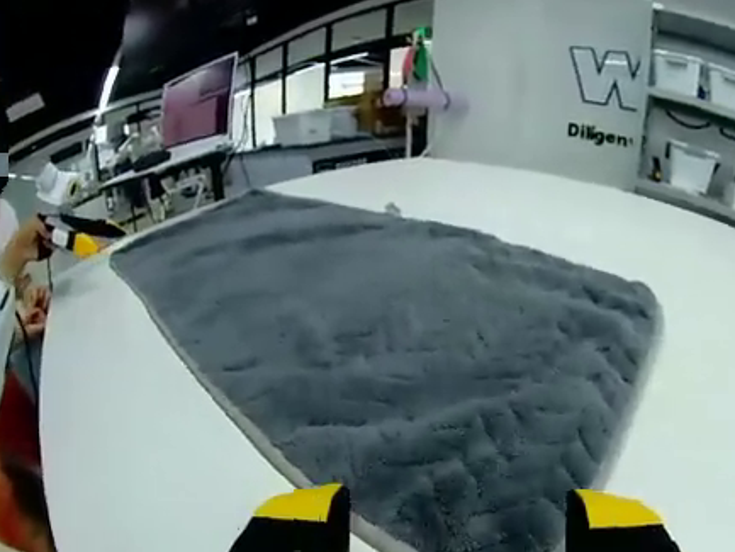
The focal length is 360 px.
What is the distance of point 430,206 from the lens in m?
0.57

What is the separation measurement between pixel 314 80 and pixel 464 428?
5.17 metres

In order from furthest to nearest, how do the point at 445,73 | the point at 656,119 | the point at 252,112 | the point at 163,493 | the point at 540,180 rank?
the point at 252,112
the point at 445,73
the point at 656,119
the point at 540,180
the point at 163,493

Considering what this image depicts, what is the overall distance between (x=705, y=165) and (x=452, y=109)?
1.92 meters

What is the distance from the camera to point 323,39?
4.08 m

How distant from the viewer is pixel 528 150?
2.44m

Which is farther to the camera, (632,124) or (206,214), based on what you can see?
(632,124)

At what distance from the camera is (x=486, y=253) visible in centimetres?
34.6

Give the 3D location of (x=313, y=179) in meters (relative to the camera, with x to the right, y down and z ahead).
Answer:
(-0.150, -0.256, 0.923)

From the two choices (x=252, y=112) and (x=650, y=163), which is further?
(x=252, y=112)

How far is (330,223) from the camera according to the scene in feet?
1.53

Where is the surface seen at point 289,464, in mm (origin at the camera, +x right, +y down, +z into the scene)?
(-41, 86, 152)

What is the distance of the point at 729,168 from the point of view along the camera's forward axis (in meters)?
1.40

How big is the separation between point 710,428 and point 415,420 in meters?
0.18

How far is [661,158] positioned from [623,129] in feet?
1.10

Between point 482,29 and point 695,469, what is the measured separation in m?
3.06

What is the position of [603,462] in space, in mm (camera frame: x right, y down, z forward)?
(108, 87, 124)

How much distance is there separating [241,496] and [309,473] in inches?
1.42

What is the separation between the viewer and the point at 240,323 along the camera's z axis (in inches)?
10.84

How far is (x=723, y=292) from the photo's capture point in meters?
0.26

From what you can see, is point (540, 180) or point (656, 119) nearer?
point (540, 180)

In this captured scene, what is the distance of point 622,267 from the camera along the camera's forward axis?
32.6 centimetres

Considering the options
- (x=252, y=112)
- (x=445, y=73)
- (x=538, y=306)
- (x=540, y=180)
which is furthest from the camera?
(x=252, y=112)
